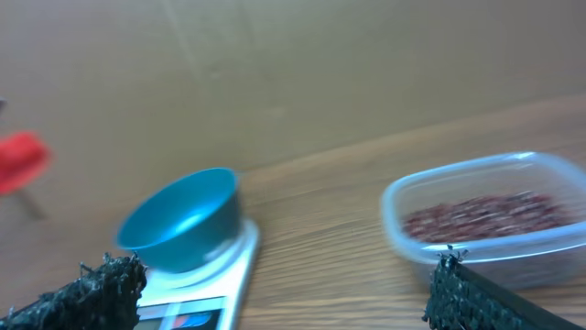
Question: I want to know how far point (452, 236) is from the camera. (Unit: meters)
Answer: About 0.267 m.

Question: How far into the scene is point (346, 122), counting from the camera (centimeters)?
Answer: About 60.4 cm.

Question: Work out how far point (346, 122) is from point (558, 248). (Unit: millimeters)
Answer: About 431 mm.

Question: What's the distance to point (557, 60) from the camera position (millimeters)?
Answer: About 493 mm.

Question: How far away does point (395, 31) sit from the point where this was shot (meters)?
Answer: About 0.517 m.

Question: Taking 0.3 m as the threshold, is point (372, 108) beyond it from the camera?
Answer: Yes.

